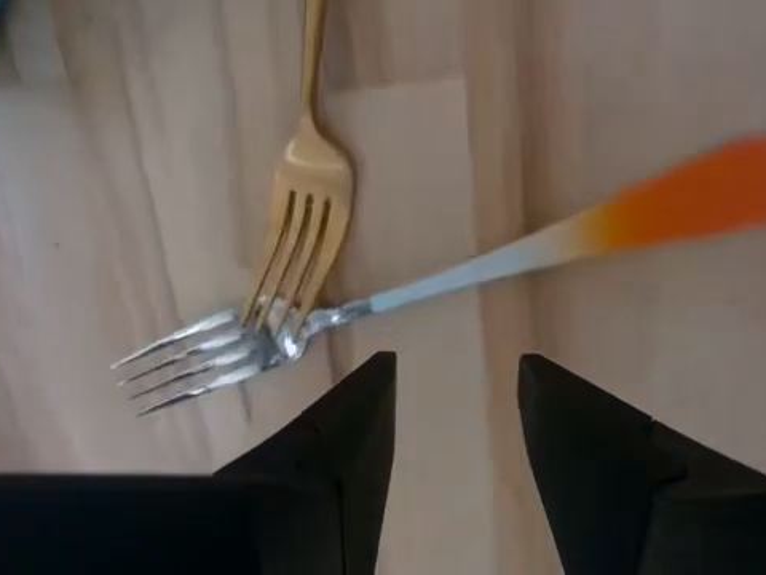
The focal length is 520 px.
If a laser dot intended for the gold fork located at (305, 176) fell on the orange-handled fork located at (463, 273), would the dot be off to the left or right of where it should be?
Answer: Right
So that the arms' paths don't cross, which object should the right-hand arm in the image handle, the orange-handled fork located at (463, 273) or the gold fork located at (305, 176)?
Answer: The orange-handled fork
